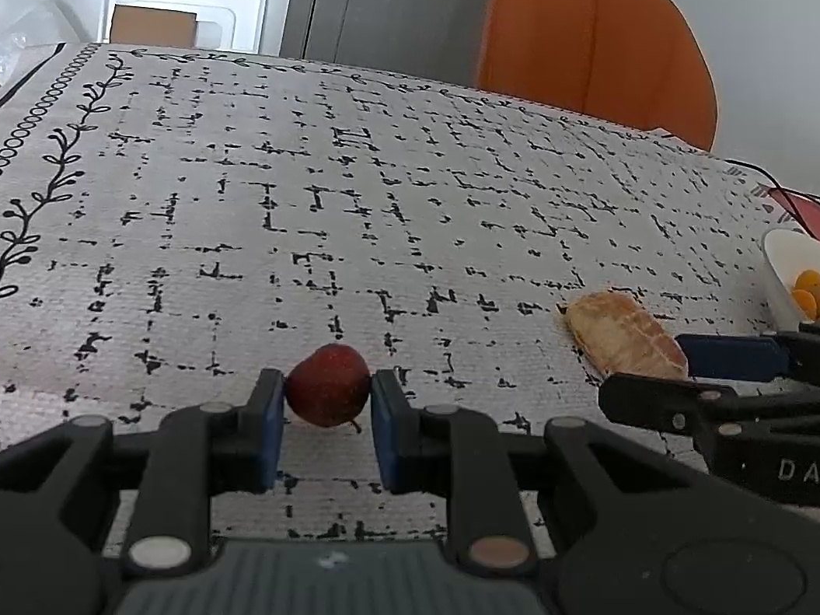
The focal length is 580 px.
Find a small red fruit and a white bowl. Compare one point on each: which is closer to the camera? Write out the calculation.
Small red fruit: at (329, 385), depth ≈ 14.4 cm
White bowl: at (792, 251), depth ≈ 31.9 cm
Depths: 14.4 < 31.9
Closer: small red fruit
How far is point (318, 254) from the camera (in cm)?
24.7
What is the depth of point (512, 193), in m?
0.338
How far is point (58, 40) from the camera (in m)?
1.343
